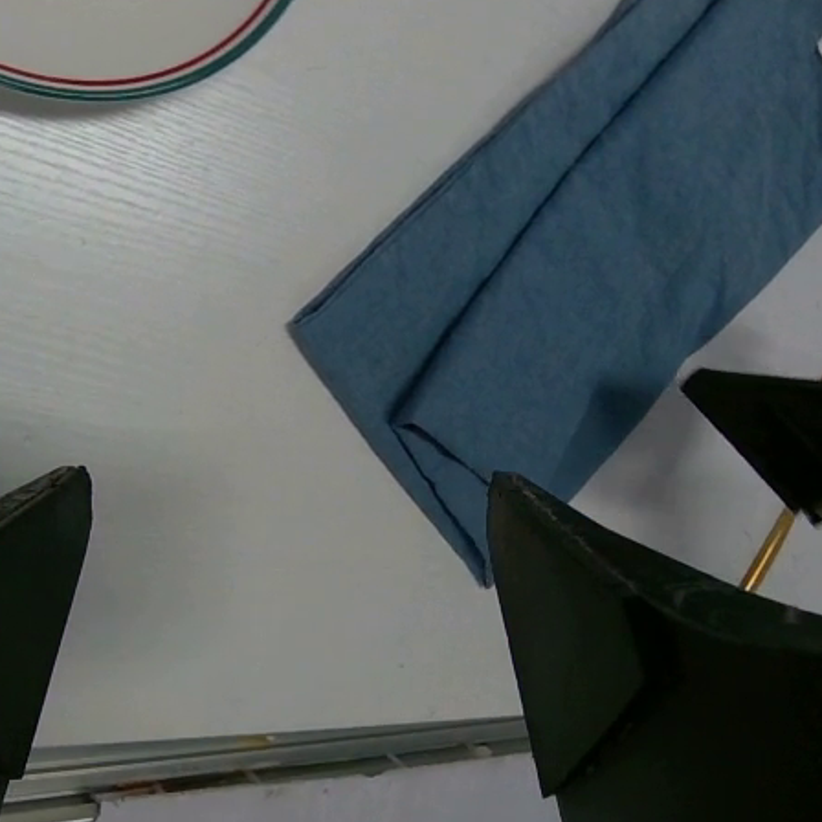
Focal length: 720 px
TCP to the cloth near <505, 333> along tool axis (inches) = 7.4
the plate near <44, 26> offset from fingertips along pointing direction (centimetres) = 17.8
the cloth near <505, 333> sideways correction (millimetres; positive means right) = +106
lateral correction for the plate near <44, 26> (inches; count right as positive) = -3.5
